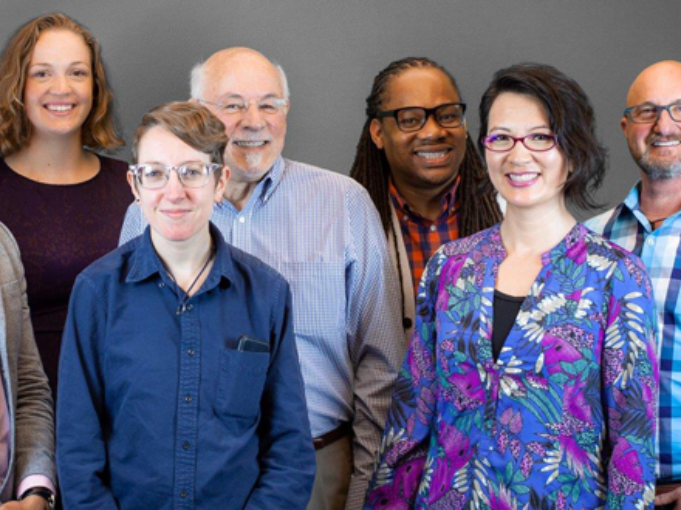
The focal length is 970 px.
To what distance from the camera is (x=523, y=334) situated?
7.33ft

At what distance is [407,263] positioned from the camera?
10.6 ft

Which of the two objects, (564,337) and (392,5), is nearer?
(564,337)

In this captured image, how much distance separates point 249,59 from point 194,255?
833mm

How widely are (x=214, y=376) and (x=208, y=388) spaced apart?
3cm

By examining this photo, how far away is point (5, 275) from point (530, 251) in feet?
4.30

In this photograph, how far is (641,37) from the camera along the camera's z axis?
4.04 meters

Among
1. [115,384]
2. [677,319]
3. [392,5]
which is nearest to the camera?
[115,384]

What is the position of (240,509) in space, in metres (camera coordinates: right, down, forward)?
(-0.23, 0.57, 2.19)

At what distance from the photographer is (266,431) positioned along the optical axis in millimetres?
2274

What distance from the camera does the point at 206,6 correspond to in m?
3.71

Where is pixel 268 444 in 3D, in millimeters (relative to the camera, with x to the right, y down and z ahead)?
(-168, 443, 2272)

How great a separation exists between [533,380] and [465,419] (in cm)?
20

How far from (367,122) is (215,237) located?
1.32 metres

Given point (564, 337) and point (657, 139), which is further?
point (657, 139)

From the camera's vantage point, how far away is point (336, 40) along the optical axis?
3.84m

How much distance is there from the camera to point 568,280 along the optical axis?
7.35ft

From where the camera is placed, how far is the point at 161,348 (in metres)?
2.15

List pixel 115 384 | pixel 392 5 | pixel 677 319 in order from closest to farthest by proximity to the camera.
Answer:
pixel 115 384 → pixel 677 319 → pixel 392 5

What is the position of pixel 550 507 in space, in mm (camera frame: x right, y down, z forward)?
(461, 557, 2168)

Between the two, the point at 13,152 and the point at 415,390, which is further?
the point at 13,152

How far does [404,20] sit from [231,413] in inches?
87.1

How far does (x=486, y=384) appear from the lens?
89.5 inches
